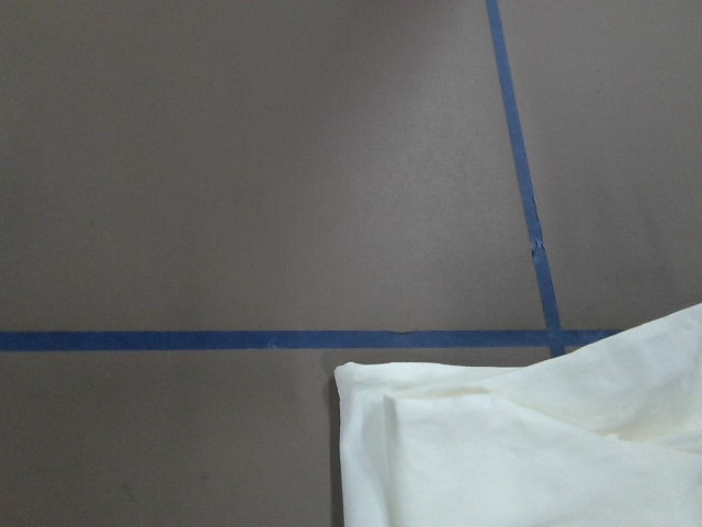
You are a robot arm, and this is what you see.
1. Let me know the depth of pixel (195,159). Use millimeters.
303 mm
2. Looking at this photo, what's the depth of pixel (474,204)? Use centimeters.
32.7 cm
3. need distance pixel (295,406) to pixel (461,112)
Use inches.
8.8 in
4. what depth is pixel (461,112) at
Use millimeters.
351 mm
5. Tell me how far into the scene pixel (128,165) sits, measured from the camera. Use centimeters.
29.4 cm
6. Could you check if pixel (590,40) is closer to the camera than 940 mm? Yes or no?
yes
